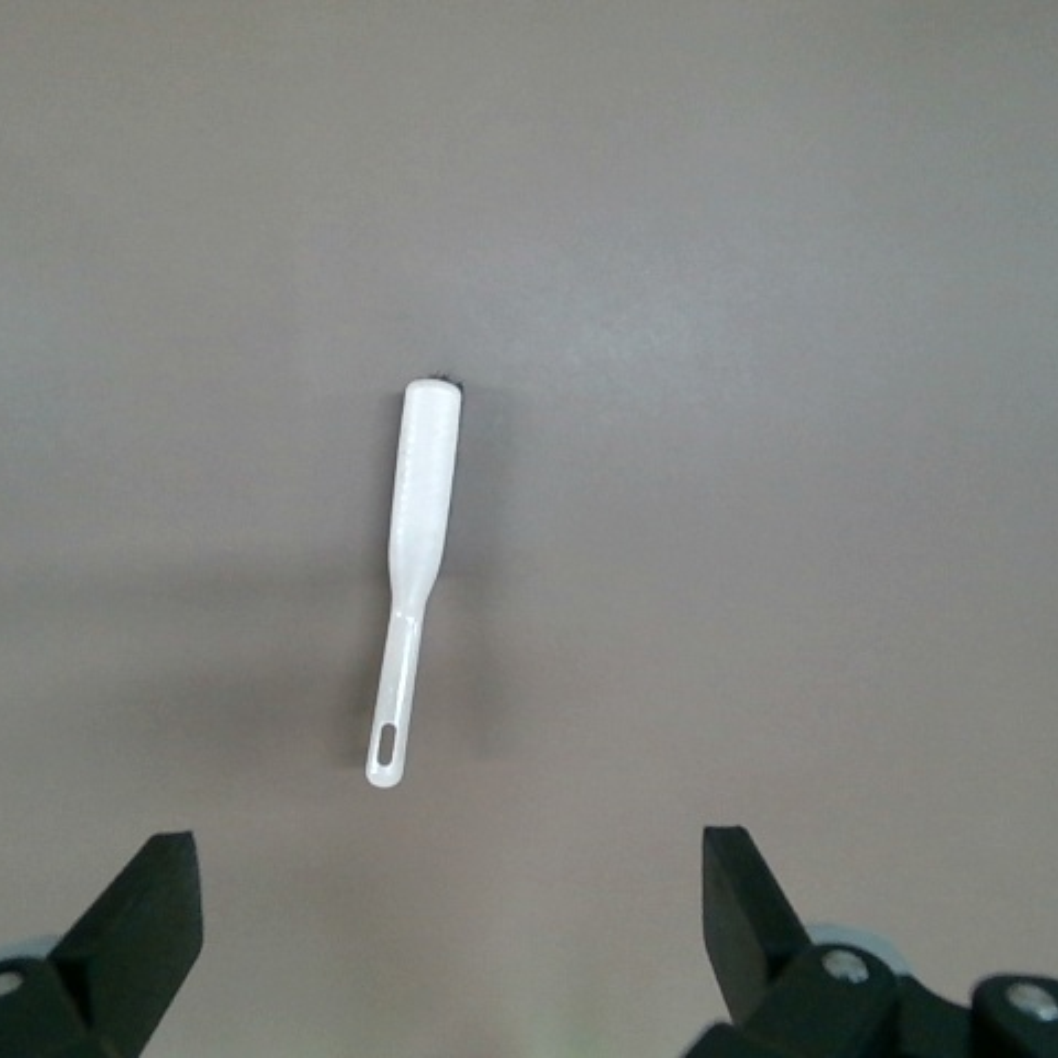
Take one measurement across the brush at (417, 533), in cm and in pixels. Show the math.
Actual span ≈ 27.7 cm
Edge pixels: (389, 787), (435, 379)
Span in pixels = √((435 − 389)² + (787 − 379)²) = 411 px
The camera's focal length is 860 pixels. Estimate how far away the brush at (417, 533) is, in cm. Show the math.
Depth = focal length × actual span ÷ span in pixels = 860 × 27.7 ÷ 411 = 58.0 cm
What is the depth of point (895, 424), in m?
0.630
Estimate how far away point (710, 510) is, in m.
0.636
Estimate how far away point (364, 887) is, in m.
0.670
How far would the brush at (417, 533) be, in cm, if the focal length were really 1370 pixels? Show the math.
Depth = focal length × actual span ÷ span in pixels = 1370 × 27.7 ÷ 411 = 92.3 cm
